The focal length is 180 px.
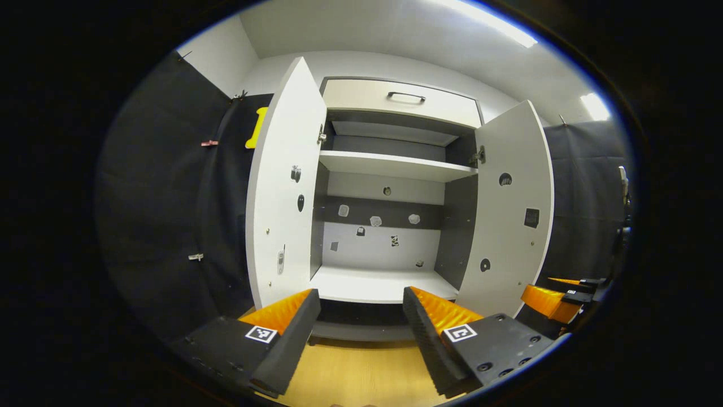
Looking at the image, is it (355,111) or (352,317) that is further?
(352,317)

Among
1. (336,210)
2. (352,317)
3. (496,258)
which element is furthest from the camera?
(336,210)

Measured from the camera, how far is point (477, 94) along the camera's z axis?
87.6 cm

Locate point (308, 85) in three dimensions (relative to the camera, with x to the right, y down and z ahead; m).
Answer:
(-0.106, -0.285, 0.287)

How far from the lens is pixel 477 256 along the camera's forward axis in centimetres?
39.7

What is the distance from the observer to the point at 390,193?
0.717 metres

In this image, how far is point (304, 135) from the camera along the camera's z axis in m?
0.339

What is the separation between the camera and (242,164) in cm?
77.1

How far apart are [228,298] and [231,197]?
2.409 ft

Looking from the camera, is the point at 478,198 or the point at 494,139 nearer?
the point at 494,139

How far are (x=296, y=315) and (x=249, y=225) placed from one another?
162 mm

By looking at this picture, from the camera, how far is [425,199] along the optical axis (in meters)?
0.717

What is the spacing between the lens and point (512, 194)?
0.287 metres

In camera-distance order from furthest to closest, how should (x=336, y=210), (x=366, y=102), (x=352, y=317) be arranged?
(x=336, y=210)
(x=352, y=317)
(x=366, y=102)

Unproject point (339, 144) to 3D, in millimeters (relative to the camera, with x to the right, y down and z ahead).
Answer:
(-82, -286, 695)

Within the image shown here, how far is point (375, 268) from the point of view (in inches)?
28.24

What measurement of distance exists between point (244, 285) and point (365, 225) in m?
0.809

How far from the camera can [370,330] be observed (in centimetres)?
47.9

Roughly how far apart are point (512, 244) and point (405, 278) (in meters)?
0.441

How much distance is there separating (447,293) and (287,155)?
61.9 centimetres

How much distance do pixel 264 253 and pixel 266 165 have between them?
0.483ft

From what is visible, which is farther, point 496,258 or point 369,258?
point 369,258

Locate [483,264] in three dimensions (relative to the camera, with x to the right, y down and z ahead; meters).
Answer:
(0.316, 0.170, 0.359)
